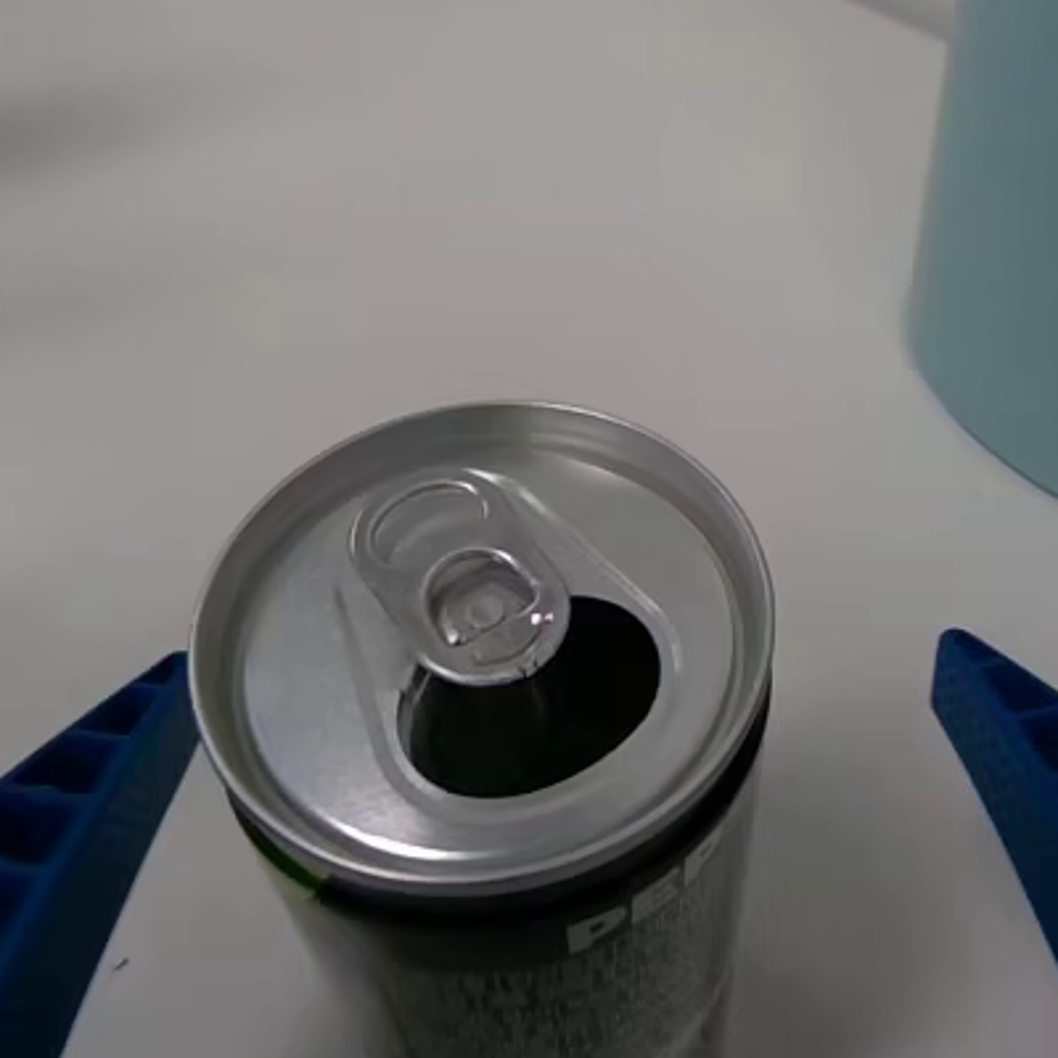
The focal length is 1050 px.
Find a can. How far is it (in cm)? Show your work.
Position in the image: (493, 768)
Edge pixels: (214, 763), (746, 836)
Span in pixels = sqrt((746 - 214)**2 + (836 - 763)**2) = 537 px
True span ~ 4.8 cm
Depth = focal length * true span / span in pixels = 1050 * 4.8 / 537 = 9.4 cm
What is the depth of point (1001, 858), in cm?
17.6
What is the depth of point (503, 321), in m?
0.300
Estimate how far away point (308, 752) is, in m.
0.086
